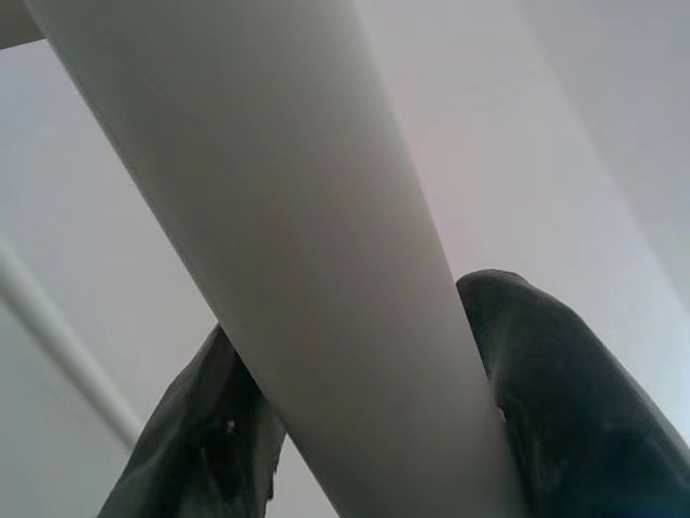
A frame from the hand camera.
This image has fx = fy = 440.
Is the spot at pixel [251, 334] less than 3 cm out from the lens? Reply YES or NO. -> NO
What's the depth to the spot at pixel [396, 199] (cm)? No need to be exact. Use a full sentence. -> Measured from the camera, the spot at pixel [396, 199] is 6 cm away.
Give the depth of the spot at pixel [408, 266] relative to the camera. Answer in cm. No need to be exact. Use a full sentence. -> The range from the camera to the spot at pixel [408, 266] is 6 cm.
Determine the distance from the spot at pixel [251, 334] to the spot at pixel [285, 383]. Answer in cm. No need to be exact. Use a full sentence. -> The Euclidean distance from the spot at pixel [251, 334] to the spot at pixel [285, 383] measures 1 cm.
How far back from the lens is the spot at pixel [311, 379] (cm)? No need to be exact. Use a full sentence. -> Looking through the camera, the spot at pixel [311, 379] is about 6 cm away.
What's the camera's distance to the spot at pixel [285, 383] (cm)? No need to be exact. Use a full sentence. -> Measured from the camera, the spot at pixel [285, 383] is 6 cm away.
Depth to the spot at pixel [159, 438], please. Answer in cm. No need to be exact. Use a full sentence. -> Measured from the camera, the spot at pixel [159, 438] is 6 cm away.
Quick sanity check: the spot at pixel [364, 455] more than 10 cm out from the camera? Reply YES or NO. -> NO
